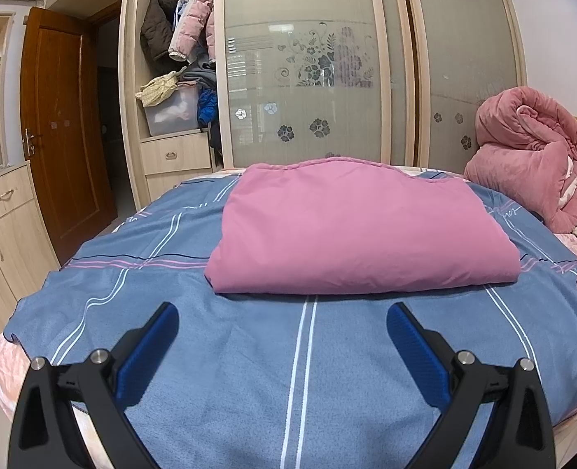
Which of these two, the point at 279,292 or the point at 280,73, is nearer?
the point at 279,292

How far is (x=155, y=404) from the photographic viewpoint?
0.182 metres

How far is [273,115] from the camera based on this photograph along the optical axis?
1.087 m

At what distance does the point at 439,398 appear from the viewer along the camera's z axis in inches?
2.14

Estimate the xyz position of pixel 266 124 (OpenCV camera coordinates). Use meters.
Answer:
(-0.103, -0.516, 1.109)

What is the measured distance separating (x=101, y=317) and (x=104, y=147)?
2.401 m

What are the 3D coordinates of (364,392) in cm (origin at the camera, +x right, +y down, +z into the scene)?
(7.6, 15.5, 20.6)

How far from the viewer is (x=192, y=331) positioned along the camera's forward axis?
0.274 metres

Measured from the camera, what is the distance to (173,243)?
1.544 ft

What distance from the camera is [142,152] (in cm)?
122.5

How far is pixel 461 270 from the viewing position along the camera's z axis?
0.321 meters

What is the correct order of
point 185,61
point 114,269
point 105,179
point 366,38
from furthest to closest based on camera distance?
point 105,179 > point 185,61 > point 366,38 > point 114,269

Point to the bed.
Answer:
(240,381)

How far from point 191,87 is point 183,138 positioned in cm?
28.1

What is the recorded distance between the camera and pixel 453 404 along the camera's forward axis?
0.044 meters

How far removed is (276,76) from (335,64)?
280 mm

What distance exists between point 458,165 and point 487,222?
1005 mm

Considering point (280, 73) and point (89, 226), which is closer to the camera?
point (280, 73)
